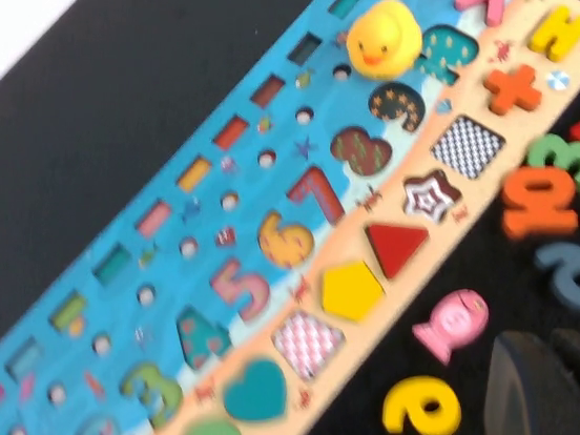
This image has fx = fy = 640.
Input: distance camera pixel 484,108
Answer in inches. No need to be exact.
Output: I'd say 16 in.
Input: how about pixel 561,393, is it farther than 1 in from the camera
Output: Yep
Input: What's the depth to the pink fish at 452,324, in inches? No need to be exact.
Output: Estimated at 14 in.
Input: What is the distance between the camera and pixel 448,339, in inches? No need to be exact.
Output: Roughly 14 in from the viewpoint.
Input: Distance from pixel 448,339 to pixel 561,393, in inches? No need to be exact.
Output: Roughly 10 in.
